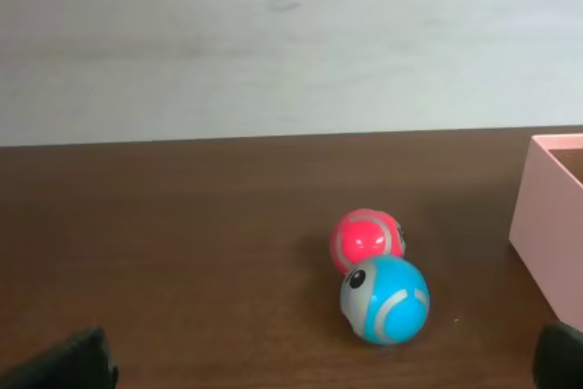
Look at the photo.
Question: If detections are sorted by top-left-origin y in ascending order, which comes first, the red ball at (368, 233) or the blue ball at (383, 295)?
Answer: The red ball.

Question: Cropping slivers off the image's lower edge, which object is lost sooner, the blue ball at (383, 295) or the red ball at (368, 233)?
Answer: The blue ball.

